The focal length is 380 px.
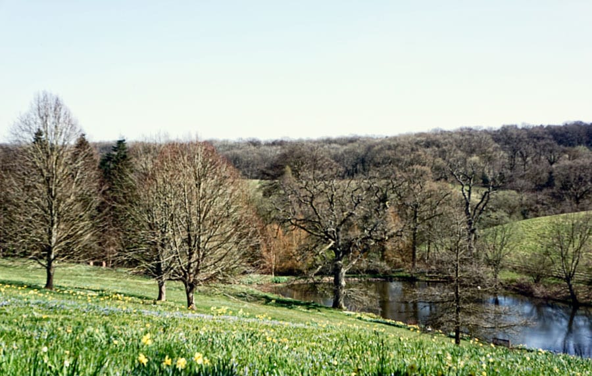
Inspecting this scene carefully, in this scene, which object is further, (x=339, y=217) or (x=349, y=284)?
(x=349, y=284)

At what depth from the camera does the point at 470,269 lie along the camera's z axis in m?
21.1

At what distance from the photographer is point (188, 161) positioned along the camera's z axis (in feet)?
71.8

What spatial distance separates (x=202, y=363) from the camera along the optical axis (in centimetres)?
360

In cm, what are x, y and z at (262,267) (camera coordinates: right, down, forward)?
(-456, 1089, 5209)

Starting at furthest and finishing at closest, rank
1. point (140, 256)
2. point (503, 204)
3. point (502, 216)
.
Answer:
point (503, 204) > point (502, 216) > point (140, 256)

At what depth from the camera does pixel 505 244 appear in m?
54.0

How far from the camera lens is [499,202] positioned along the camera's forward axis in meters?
79.8

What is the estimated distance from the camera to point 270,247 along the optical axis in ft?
175

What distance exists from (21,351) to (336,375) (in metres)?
3.20

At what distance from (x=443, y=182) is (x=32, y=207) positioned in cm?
6681

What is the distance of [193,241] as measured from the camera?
1994 centimetres

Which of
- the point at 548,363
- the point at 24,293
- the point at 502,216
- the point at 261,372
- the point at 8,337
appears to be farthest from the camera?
the point at 502,216

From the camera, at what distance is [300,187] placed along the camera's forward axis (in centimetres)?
3525

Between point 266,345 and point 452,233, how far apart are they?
2168 cm

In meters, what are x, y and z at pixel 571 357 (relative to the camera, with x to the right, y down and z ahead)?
(7.83, 4.82, 10.79)

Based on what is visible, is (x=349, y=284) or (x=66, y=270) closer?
(x=66, y=270)

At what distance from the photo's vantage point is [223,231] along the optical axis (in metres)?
22.6

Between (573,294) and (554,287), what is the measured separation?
3156 millimetres

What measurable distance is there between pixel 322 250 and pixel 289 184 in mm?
14076

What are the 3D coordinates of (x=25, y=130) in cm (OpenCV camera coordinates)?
(-1656, -353, 2327)

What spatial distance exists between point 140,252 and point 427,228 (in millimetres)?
42856

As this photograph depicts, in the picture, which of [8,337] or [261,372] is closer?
[261,372]
